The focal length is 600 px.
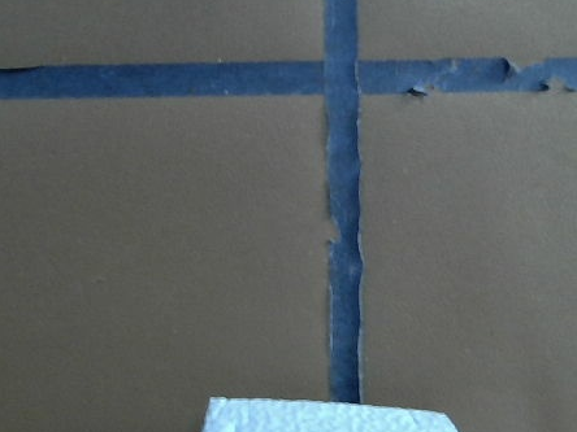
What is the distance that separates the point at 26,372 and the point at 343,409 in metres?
0.091

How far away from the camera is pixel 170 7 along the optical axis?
0.574 ft

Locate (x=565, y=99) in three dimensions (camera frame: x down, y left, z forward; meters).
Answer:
(-0.033, -0.079, 0.175)

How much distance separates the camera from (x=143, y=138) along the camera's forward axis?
17.2 cm

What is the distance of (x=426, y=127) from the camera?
6.83 inches

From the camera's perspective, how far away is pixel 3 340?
6.56 inches

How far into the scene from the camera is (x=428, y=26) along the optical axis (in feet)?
0.577

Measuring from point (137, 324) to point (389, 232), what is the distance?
7.6 centimetres

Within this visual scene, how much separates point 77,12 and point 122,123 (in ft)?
0.117

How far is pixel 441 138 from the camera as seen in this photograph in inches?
6.83

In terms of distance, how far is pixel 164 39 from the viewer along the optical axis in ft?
0.571

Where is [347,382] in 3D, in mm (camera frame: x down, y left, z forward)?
(47, -16, 167)

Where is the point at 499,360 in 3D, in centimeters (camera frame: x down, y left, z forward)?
(4.0, -5.9, 16.9)

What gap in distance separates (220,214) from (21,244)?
57 millimetres

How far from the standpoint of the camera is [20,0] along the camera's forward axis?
174 mm

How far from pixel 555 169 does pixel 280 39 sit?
87 mm

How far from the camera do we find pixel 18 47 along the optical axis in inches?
6.82

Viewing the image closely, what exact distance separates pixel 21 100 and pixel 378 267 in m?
0.113
